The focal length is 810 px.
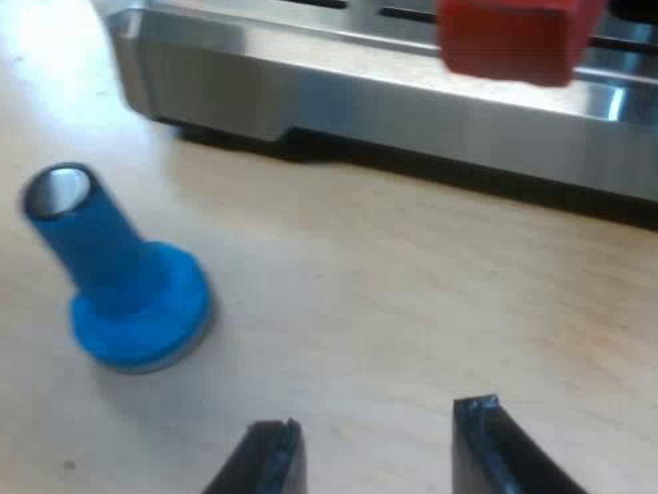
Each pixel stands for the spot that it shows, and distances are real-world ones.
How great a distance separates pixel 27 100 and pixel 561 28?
33.2 cm

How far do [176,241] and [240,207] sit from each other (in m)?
0.029

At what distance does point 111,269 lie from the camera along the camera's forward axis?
0.266 metres

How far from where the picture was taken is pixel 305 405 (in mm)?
269

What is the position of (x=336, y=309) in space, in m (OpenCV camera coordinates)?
(0.003, 0.022, 0.290)

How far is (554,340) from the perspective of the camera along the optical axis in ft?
0.868

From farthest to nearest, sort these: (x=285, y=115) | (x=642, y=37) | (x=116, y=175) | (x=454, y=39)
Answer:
(x=116, y=175), (x=285, y=115), (x=642, y=37), (x=454, y=39)

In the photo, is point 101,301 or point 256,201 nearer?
point 101,301

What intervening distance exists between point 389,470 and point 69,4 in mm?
315

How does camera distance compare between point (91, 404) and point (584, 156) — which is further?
point (91, 404)

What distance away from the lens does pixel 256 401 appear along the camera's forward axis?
10.78 inches

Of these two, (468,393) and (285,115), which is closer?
(468,393)

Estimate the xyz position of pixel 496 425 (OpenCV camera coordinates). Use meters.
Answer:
(0.021, 0.023, 0.102)

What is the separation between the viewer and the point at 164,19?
1.043 ft

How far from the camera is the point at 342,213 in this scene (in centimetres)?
31.7

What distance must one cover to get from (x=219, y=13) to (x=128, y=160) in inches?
3.23

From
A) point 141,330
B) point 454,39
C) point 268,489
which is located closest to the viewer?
point 268,489

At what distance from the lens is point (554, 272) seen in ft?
0.921

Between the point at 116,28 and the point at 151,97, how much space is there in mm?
29

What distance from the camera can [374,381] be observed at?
0.883 feet

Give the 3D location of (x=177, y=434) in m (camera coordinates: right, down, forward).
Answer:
(-0.050, 0.063, 0.272)

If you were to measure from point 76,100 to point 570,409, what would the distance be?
268 millimetres

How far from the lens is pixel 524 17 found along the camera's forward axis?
0.122 m
